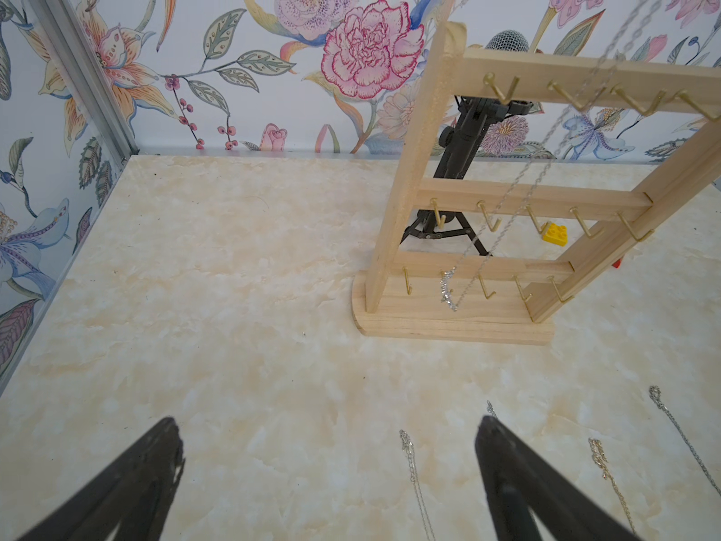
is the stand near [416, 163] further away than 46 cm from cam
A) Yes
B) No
B) No
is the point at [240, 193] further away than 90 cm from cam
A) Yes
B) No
B) No
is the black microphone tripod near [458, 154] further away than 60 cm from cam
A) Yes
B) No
B) No
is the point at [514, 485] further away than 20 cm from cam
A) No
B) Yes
A) No
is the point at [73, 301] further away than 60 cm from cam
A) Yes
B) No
B) No
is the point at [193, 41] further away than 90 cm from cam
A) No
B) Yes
A) No
